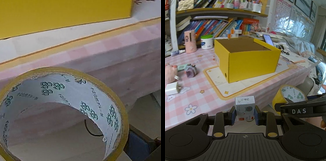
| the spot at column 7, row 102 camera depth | 13.1 centimetres |
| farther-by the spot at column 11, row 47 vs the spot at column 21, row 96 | 16.6 centimetres |
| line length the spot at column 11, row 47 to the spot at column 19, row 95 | 18.7 centimetres |
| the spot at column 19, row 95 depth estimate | 14.1 centimetres |
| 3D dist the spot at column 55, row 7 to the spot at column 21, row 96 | 19.7 centimetres |
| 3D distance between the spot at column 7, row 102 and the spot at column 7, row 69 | 16.3 centimetres |
